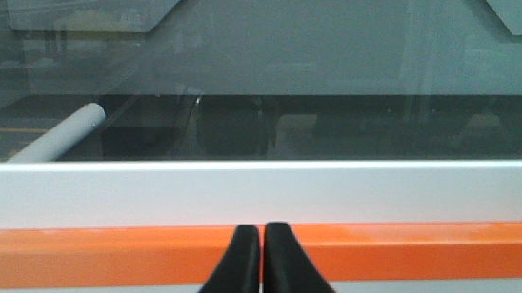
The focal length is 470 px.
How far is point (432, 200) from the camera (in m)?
0.262
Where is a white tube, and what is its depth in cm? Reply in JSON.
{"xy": [85, 120], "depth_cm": 66.2}
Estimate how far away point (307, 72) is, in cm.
97.2
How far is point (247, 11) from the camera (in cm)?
92.7
